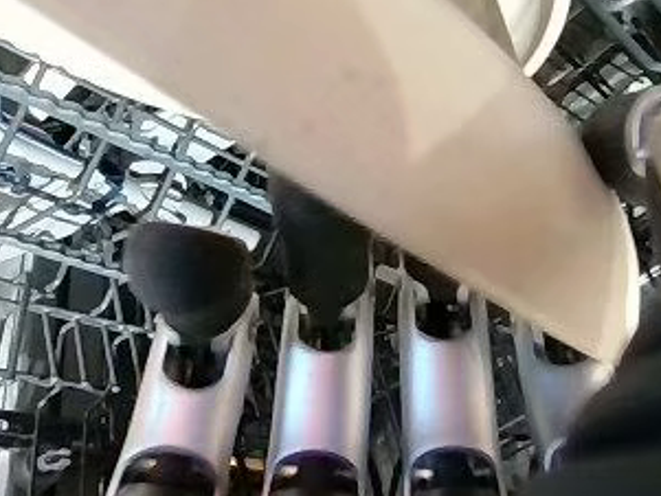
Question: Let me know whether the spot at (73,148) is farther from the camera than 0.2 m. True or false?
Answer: true

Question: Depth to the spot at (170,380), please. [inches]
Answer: about 3.9 in

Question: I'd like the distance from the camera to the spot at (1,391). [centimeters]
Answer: about 45.0 cm

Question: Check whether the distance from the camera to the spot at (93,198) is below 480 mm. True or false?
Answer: true

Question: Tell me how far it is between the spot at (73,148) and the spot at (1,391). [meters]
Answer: about 0.207 m

